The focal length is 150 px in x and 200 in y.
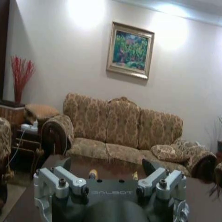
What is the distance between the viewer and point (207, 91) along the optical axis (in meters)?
2.918

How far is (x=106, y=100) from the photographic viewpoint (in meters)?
2.513

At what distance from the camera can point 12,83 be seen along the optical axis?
2474 mm

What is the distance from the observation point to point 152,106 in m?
2.810

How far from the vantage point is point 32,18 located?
2.466m

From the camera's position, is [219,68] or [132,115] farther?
[219,68]

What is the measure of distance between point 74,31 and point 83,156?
169.3 centimetres

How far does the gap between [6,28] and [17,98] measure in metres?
0.920

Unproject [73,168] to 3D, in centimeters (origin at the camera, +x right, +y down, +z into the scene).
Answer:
(-30.2, 34.7, 118.9)

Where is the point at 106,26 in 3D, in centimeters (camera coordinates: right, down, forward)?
(-9.1, -112.5, 264.6)

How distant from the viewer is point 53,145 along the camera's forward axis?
177.1cm

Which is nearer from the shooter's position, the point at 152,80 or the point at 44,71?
the point at 44,71

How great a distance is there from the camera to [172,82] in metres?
2.833

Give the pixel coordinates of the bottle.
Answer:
(93, 173)

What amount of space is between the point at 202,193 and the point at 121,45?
2.067 m

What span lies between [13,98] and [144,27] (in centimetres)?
249.6

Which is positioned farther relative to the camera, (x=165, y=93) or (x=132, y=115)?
(x=165, y=93)

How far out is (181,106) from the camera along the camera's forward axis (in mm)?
2872
